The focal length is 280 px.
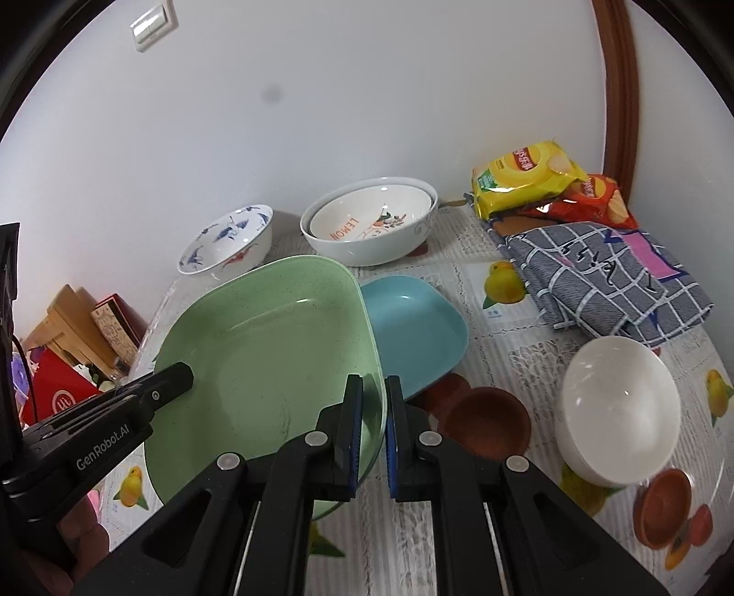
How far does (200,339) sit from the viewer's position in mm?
168

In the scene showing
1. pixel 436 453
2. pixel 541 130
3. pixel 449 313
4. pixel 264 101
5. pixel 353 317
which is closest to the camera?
pixel 436 453

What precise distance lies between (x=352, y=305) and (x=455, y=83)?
17.09 inches

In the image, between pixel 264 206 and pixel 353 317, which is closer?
pixel 353 317

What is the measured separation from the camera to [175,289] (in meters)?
0.480

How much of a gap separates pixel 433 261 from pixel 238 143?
0.379 meters

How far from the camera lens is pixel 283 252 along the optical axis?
46.7 cm

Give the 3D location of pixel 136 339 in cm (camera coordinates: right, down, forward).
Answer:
(-69.6, 8.1, 61.4)

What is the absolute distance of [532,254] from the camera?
10.56 inches

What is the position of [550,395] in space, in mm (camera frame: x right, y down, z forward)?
(161, 76, 212)

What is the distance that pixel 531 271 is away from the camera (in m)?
0.277

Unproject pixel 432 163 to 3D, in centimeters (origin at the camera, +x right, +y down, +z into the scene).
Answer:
(10.3, -25.6, 43.2)

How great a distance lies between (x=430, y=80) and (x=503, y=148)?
0.179m

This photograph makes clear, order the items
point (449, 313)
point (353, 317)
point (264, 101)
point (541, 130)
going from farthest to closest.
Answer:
1. point (541, 130)
2. point (264, 101)
3. point (449, 313)
4. point (353, 317)

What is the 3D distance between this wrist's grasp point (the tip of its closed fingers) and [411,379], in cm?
13.2

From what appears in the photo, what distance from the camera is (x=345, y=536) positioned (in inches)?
6.74

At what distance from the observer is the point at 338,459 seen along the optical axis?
7.0cm

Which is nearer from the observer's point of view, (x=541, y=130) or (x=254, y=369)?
(x=254, y=369)

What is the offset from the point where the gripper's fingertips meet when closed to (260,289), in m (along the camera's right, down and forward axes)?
(-0.071, -0.051, 0.038)

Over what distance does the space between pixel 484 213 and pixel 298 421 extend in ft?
1.249

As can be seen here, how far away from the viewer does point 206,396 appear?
152 mm

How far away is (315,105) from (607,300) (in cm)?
46.6

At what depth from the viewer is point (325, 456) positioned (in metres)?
0.072

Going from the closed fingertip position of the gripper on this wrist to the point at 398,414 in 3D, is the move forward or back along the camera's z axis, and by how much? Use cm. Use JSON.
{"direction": "back", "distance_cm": 4.1}

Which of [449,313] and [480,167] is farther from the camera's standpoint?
[480,167]

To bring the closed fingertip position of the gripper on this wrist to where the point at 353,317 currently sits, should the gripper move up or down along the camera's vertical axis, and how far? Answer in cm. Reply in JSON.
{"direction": "up", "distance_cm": 3.4}

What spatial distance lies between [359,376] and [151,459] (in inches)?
5.12
